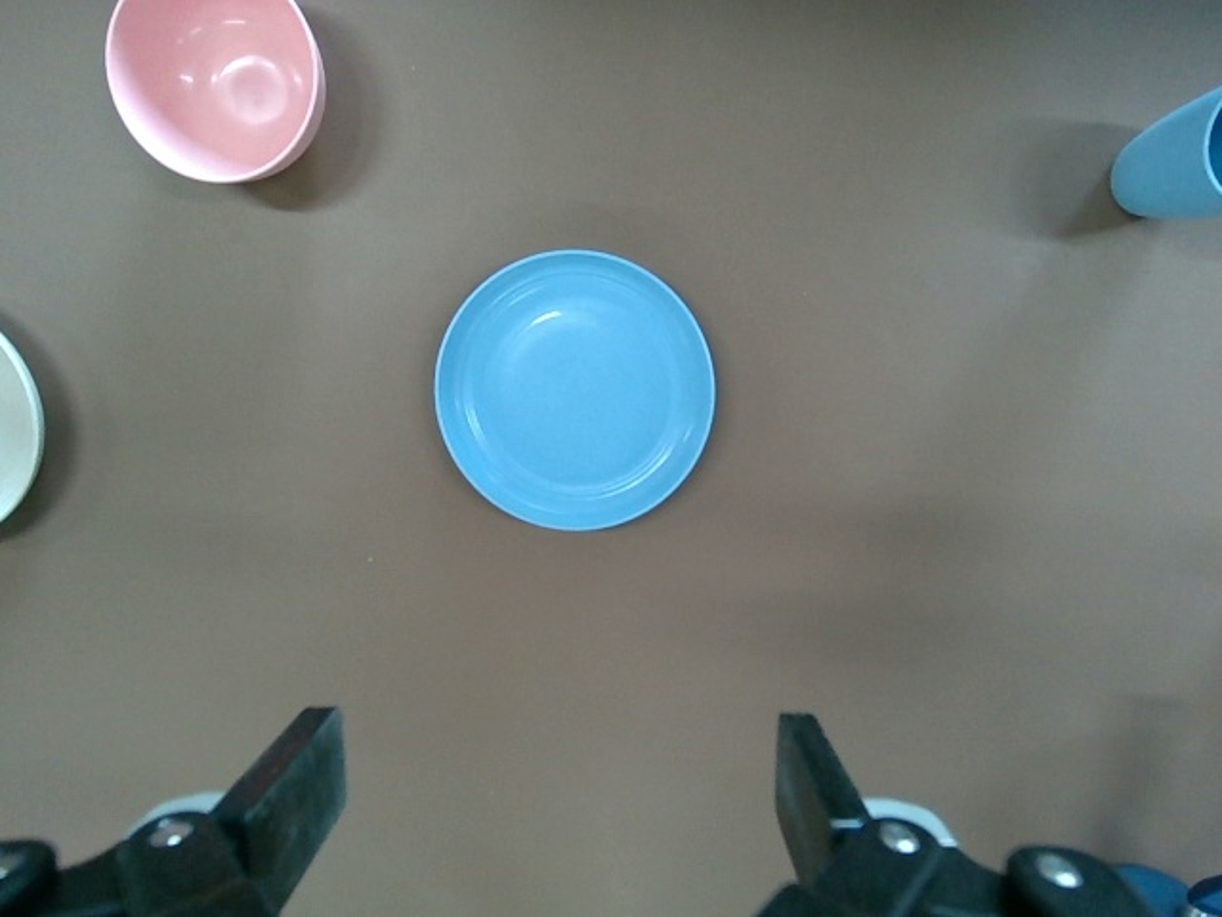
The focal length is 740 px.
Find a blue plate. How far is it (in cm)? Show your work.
Position in the image: (575, 392)
Edges: (574, 251), (574, 530)
Size in the image = 530 − 251 = 279 px
Real size ≈ 20.2 cm
Depth = focal length × real size ÷ size in the image = 740 × 20.2 ÷ 279 = 53.6 cm
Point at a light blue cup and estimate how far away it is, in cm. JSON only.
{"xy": [1165, 176], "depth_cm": 46.0}
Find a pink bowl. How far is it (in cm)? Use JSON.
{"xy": [218, 86], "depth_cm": 50.4}
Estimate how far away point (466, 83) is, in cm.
51.3
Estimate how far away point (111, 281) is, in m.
0.543
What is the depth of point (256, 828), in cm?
11.4
